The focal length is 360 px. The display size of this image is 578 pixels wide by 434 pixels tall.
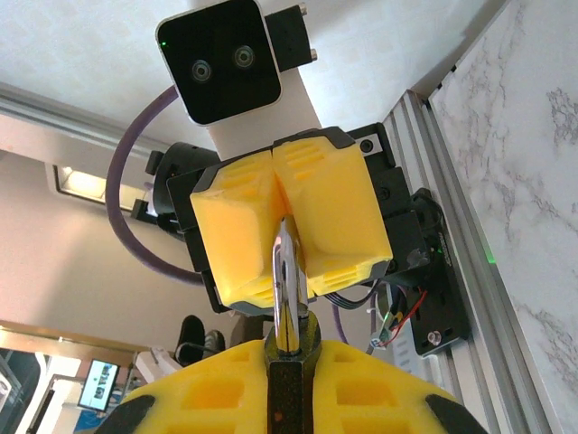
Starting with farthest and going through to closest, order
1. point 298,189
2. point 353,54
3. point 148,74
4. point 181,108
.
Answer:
1. point 181,108
2. point 148,74
3. point 353,54
4. point 298,189

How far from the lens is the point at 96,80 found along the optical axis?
59.7 centimetres

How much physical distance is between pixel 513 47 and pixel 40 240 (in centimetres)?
337.7

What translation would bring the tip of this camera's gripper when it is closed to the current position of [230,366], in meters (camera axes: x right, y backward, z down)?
(-0.013, 0.019, -0.005)

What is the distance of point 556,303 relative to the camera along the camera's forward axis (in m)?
0.265

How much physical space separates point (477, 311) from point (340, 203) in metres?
0.304

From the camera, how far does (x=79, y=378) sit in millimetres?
3016

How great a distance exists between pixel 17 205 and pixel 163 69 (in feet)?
10.117

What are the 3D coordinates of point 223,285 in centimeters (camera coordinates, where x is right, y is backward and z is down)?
(-1.8, -9.6, 1.8)

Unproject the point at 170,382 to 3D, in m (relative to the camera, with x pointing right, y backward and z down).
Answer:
(-0.023, -0.068, 0.031)

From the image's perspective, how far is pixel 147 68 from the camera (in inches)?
22.61

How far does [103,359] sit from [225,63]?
3.374 metres

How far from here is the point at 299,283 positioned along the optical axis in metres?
0.078

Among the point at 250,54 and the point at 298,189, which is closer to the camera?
the point at 298,189

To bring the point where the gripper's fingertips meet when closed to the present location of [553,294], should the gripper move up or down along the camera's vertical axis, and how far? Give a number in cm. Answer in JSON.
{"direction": "down", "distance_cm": 2.1}

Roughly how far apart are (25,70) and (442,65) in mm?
678

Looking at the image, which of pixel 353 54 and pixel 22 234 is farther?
pixel 22 234

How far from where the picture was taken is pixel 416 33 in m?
0.515

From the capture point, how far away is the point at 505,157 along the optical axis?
1.153 feet

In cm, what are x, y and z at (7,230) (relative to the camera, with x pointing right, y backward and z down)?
(-225.0, -281.7, 8.1)

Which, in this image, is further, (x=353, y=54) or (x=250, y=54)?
(x=353, y=54)

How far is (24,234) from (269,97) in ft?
11.268

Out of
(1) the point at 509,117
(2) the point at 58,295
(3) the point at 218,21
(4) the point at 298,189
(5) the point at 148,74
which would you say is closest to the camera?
(4) the point at 298,189

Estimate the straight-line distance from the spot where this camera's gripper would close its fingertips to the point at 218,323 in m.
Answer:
3.168

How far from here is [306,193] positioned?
81mm

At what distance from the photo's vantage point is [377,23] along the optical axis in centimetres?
50.5

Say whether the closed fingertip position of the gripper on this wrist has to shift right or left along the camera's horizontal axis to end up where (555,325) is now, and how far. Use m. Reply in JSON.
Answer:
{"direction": "right", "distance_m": 0.197}
